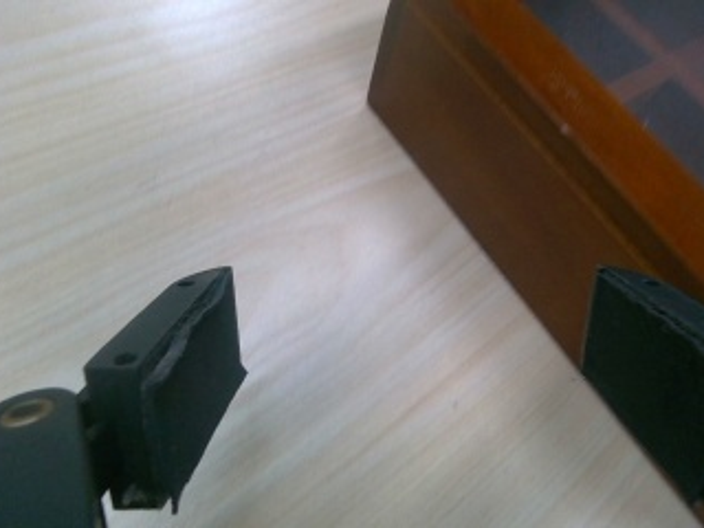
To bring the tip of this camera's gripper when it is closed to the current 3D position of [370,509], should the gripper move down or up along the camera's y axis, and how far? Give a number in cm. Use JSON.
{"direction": "down", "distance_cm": 6.1}

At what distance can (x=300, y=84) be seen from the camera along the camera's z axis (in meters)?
0.19

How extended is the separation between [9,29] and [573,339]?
23.2cm

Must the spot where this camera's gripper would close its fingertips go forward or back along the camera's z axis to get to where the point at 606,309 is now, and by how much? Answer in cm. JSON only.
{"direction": "back", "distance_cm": 2.8}

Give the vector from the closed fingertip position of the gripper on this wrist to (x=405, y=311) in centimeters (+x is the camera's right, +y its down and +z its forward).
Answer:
(0.5, 0.8, 4.6)

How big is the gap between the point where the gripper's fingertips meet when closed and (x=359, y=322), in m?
0.04

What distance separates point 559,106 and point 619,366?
75 mm

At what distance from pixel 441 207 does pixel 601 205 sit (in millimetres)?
63

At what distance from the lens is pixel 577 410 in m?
0.15

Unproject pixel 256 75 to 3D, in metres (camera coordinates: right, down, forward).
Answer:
(-0.038, -0.075, 0.191)

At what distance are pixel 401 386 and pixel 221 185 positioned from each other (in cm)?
9.1

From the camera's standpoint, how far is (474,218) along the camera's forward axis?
16.9 centimetres

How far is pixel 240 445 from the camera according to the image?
0.441 ft

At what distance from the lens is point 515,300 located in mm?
166

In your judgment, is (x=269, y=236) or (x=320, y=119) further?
(x=320, y=119)

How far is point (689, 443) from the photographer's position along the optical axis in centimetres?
6.5

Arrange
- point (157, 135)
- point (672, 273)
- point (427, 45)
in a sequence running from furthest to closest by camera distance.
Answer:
point (157, 135), point (427, 45), point (672, 273)

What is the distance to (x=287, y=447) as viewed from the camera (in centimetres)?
13.6

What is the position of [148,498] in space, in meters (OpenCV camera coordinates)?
(-0.029, 0.033, 0.068)

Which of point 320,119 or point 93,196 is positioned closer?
point 93,196

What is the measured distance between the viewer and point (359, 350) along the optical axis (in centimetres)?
15.1

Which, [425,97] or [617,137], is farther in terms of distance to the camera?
[425,97]

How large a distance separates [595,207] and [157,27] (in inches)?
6.99

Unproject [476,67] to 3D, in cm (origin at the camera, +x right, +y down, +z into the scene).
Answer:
(3.7, -5.8, 13.9)

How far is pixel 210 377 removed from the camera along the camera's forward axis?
8.2 centimetres

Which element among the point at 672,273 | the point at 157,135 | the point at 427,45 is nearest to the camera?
the point at 672,273
